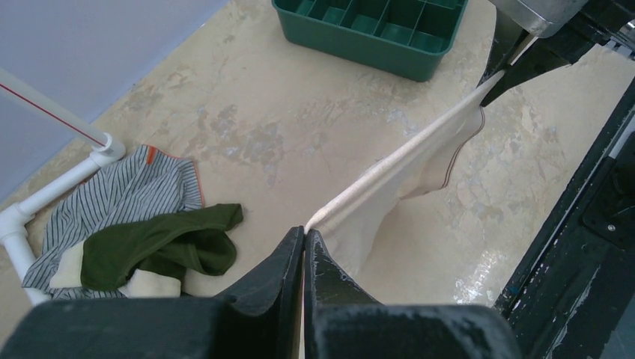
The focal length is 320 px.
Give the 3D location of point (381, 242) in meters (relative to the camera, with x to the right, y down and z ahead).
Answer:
(0.090, 0.093, 0.486)

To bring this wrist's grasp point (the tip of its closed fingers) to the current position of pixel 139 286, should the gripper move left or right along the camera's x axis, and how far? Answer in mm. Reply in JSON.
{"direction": "left", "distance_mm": 226}

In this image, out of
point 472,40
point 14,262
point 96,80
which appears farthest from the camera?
point 472,40

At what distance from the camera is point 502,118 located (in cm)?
54.4

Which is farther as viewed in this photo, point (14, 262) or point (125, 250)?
point (14, 262)

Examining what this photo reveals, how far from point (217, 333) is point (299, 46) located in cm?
63.6

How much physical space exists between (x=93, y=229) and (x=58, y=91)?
0.791 feet

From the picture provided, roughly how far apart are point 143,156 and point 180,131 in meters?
0.081

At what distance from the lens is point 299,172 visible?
52.9cm

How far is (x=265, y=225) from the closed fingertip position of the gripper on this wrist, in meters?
0.366

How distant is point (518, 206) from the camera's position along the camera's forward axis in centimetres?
49.5

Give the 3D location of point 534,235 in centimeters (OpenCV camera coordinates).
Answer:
(31.9, 8.1, 48.0)

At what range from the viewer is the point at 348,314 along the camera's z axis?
0.032 metres

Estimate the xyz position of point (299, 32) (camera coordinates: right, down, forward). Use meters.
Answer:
(-0.040, -0.263, 0.571)

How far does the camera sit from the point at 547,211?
0.490m

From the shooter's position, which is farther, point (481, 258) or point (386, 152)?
point (386, 152)

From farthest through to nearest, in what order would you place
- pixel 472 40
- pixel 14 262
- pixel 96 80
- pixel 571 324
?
pixel 472 40
pixel 96 80
pixel 14 262
pixel 571 324

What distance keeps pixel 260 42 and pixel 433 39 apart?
1.064ft

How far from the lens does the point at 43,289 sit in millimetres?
454

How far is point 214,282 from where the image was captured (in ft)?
1.570

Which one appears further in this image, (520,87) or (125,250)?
(520,87)

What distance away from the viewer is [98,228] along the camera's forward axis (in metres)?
0.473

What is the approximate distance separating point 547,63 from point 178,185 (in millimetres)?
483

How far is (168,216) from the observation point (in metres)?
0.446

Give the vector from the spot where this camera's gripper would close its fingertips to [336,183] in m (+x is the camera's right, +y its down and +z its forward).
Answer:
(0.031, -0.020, 0.371)

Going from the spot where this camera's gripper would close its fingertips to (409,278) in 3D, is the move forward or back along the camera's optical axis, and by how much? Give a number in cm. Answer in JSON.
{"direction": "forward", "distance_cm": 32.0}

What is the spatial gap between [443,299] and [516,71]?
1.120 ft
